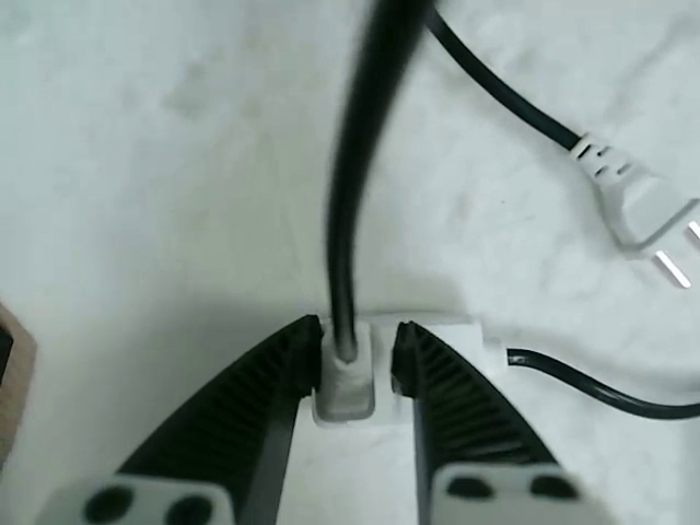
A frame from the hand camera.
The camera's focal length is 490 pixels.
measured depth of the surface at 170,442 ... 9 cm
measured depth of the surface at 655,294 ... 14 cm
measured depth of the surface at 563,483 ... 8 cm
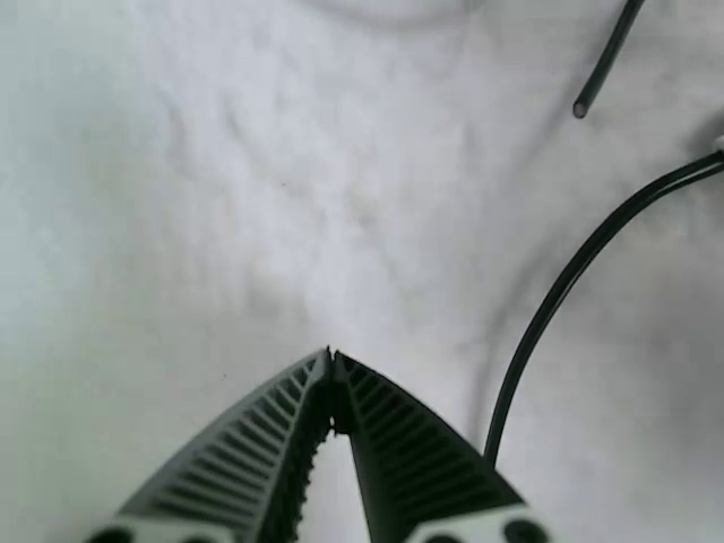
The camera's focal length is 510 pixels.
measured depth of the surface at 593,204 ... 14 cm
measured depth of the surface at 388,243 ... 16 cm
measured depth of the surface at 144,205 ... 17 cm
